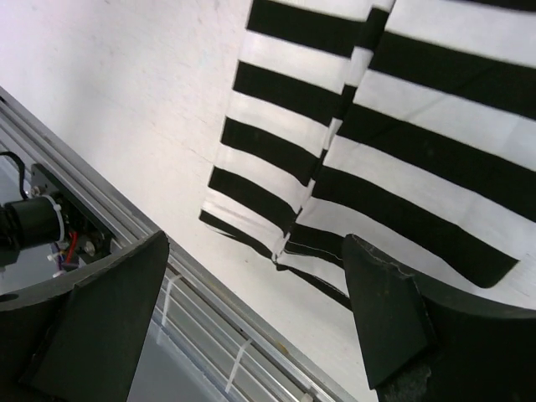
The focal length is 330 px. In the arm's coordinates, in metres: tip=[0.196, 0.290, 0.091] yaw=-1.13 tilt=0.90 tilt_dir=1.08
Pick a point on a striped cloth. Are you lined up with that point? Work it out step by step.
Striped cloth: at (415, 162)
Where the gripper would land if lowered vertically: (320, 216)
Error right in the picture ≈ 0.048 m
Error up in the picture ≈ 0.035 m
Picture right, in the arm's axes = (cos(yaw), sin(yaw)) = (cos(-1.13), sin(-1.13)) = (0.427, -0.904)
Picture up, in the arm's axes = (-sin(yaw), cos(yaw)) = (0.904, 0.427)
Move = error right * picture right + error up * picture up = 0.048 * (0.427, -0.904) + 0.035 * (0.904, 0.427) = (0.052, -0.028) m
Goal = tip + move = (0.196, 0.290) + (0.052, -0.028) = (0.248, 0.262) m
Length of the move = sqrt(0.052^2 + (-0.028)^2) = 0.059 m
Lined up (within 0.02 m)? 0.059 >= 0.02, so no
